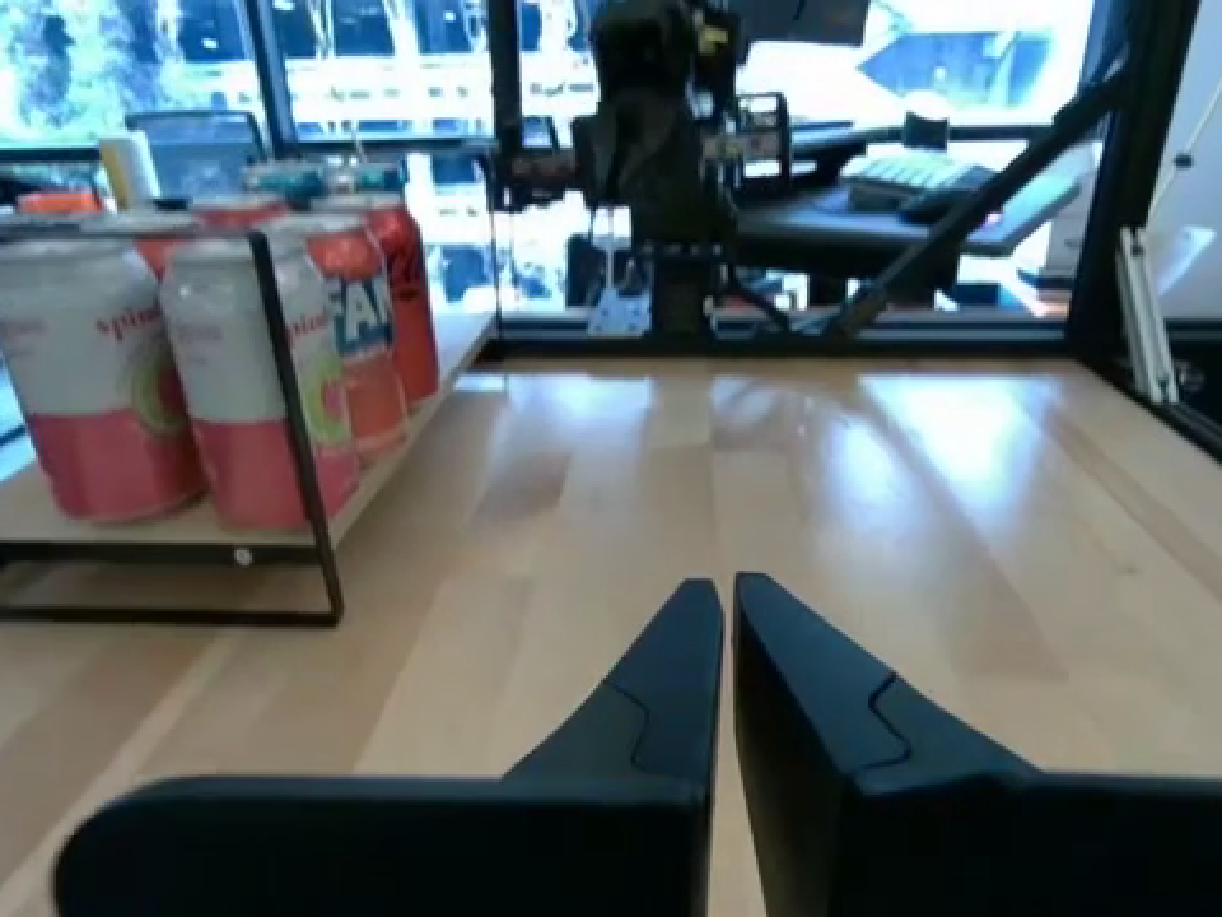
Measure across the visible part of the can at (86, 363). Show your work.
Physical span ≈ 12.1 cm
Endpoints: (57, 241), (124, 518)
Span in the image = √((124 - 57)² + (518 - 241)²) = 285 px
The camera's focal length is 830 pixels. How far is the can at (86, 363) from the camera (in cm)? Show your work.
Distance = focal length · physical span / span in the image = 830 · 12.1 / 285 = 35.2 cm
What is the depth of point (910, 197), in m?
1.039
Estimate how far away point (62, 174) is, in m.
2.786
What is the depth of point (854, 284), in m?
0.973
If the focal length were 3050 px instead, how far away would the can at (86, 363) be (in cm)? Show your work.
Distance = focal length · physical span / span in the image = 3050 · 12.1 / 285 = 129.5 cm
